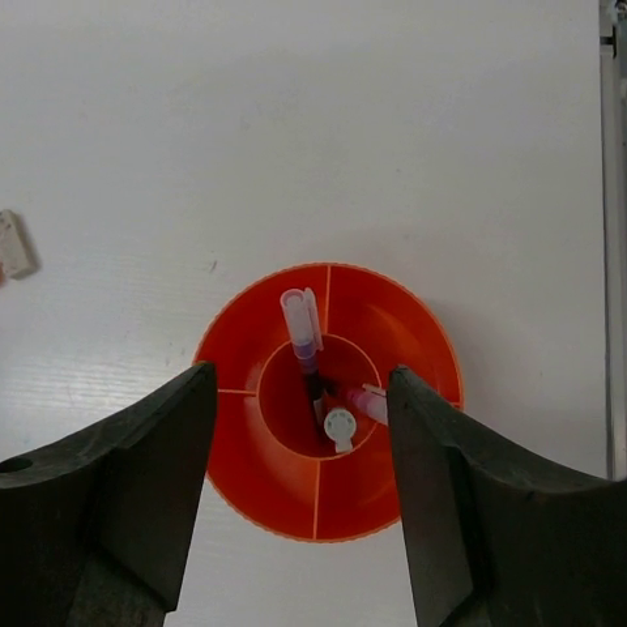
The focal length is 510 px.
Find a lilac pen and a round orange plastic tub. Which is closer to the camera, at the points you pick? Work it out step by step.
Lilac pen: pixel (303, 329), depth ≈ 23.7 cm
Round orange plastic tub: pixel (282, 486), depth ≈ 31.0 cm
Compare the depths: 23.7 < 31.0
Closer to the camera: lilac pen
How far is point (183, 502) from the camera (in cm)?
11.6
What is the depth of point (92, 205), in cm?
41.0
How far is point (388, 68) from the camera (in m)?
0.416
